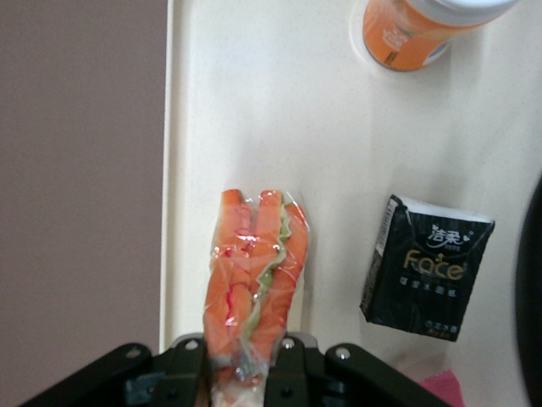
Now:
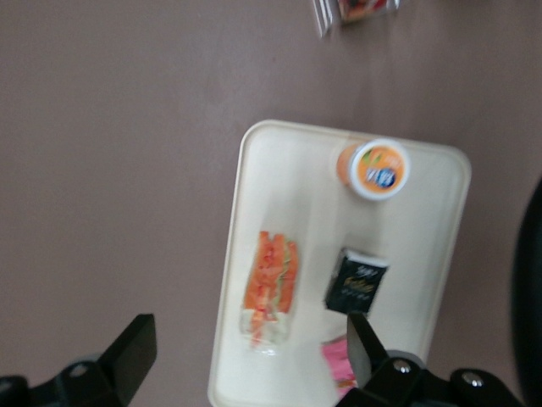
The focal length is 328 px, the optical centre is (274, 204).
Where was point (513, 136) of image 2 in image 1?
out of view
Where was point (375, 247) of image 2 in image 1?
[455, 189]
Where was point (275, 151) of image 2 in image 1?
[239, 16]
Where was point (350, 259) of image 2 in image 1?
[412, 209]
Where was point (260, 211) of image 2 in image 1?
[222, 138]
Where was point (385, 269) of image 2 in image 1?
[490, 227]
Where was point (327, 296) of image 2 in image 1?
[368, 296]
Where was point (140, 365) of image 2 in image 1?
on the gripper
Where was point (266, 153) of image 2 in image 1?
[222, 23]
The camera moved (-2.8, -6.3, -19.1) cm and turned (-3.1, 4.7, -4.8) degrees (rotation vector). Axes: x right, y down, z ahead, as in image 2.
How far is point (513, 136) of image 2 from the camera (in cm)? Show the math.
In image 1: out of view, so can't triangulate
Estimated depth ≈ 37.6 cm
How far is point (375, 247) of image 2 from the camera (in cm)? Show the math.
In image 1: (455, 189)
Lens distortion: small
Without the rotation = (455, 189) rotated by (3.1, -4.7, 4.8) degrees = (423, 186)
Parallax in y = 186 - 247 = -61 px
Pixels from centre = 186 - 204 = -18 px
Depth = (focal length * move down - pixels from centre * move ahead) / parallax = (328 * (-6.3) - (-18) * (-19.1)) / (-61) = (-2066.4 - 343.8) / (-61) = -2410.2 / (-61) = 39.5 cm
